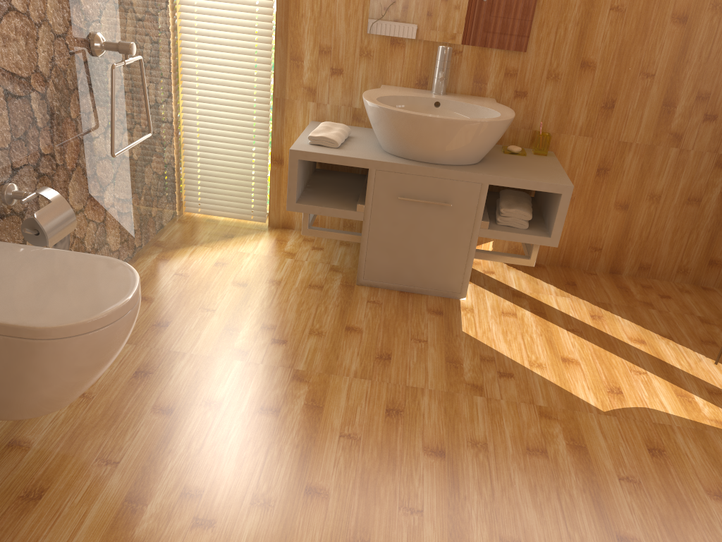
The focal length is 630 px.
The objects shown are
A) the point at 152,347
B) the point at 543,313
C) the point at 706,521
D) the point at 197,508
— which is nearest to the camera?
the point at 197,508

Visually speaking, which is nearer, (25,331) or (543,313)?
(25,331)

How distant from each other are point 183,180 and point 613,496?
2.41 metres

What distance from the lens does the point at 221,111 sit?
9.74 ft

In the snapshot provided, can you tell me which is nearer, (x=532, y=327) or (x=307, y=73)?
(x=532, y=327)

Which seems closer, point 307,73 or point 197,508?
point 197,508

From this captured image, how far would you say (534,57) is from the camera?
2.72 metres

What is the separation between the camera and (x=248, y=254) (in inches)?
115

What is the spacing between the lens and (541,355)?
2.40 meters

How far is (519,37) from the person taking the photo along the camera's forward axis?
106 inches

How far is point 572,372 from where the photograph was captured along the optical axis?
2311 mm

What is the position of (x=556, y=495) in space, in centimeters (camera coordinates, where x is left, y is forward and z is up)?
(-55, 176, -63)

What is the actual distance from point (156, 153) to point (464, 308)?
1.53 meters

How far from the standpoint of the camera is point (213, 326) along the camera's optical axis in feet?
7.70

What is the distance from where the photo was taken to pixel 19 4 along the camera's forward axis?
1.72 metres

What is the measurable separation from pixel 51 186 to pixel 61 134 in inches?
6.8

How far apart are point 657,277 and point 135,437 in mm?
2538

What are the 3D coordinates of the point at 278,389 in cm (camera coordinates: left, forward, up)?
(27, 205, -39)

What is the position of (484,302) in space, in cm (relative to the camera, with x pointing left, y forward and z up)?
(-54, 273, -14)

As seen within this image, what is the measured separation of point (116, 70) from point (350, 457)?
164cm

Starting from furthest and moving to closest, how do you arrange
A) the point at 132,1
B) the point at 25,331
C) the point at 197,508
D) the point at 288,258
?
1. the point at 288,258
2. the point at 132,1
3. the point at 197,508
4. the point at 25,331

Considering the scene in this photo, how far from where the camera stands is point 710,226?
2969 mm

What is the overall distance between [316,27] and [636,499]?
7.27 feet
